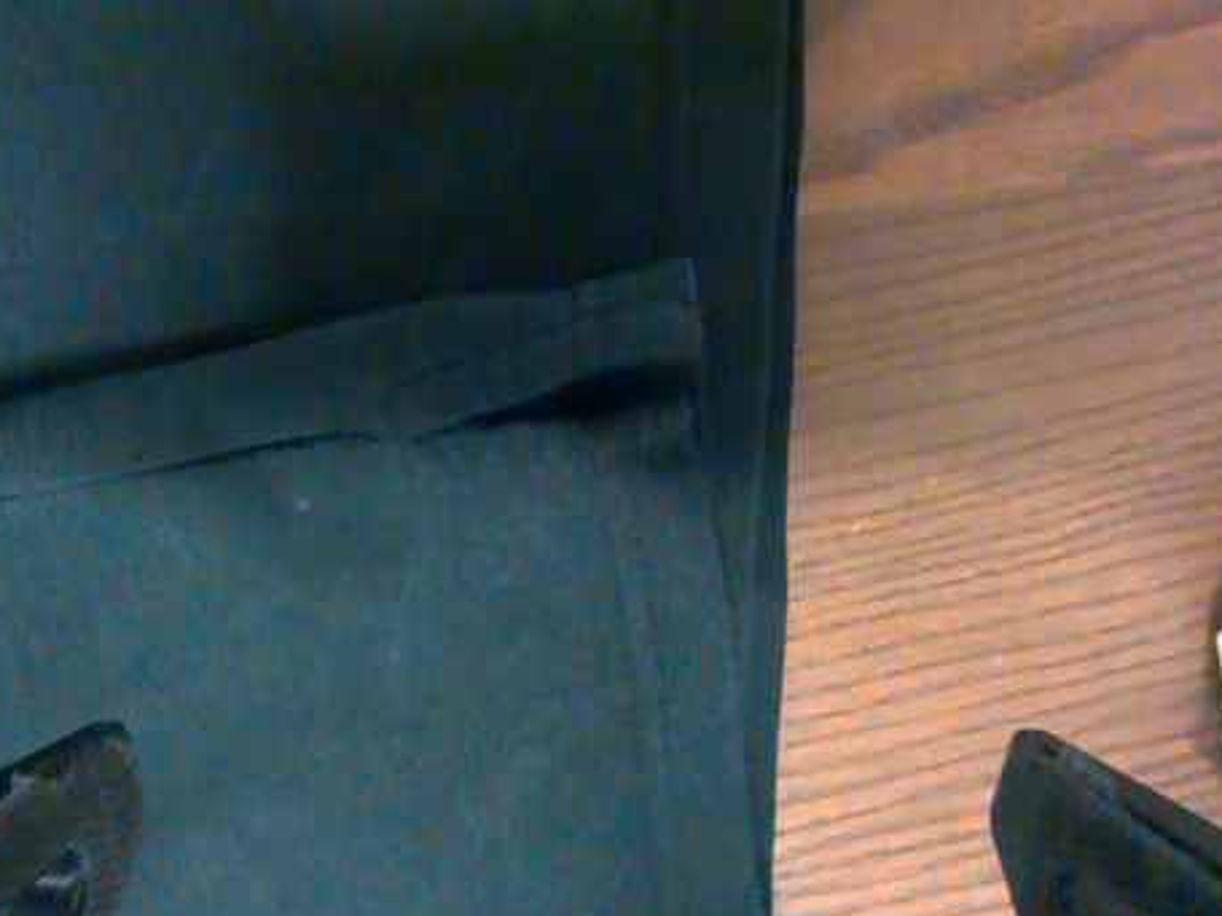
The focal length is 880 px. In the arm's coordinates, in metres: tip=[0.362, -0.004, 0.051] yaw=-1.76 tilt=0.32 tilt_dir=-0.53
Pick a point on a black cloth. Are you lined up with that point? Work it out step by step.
Black cloth: at (55, 197)
Spot straight below the gripper: (527, 632)
Error right in the image: about -0.075 m
Error up in the image: about 0.073 m
Image right, in the arm's axes = (cos(yaw), sin(yaw)) = (cos(-1.76), sin(-1.76)) = (-0.188, -0.982)
Image up, in the arm's axes = (-sin(yaw), cos(yaw)) = (0.982, -0.188)
Move = error right * image right + error up * image up = -0.075 * (-0.188, -0.982) + 0.073 * (0.982, -0.188) = (0.086, 0.060) m
New position = tip + move = (0.362, -0.004) + (0.086, 0.060) = (0.448, 0.056) m
Distance to move = sqrt(0.086^2 + 0.060^2) = 0.105 m
Lined up (within 0.02 m)? 0.105 >= 0.02, so no
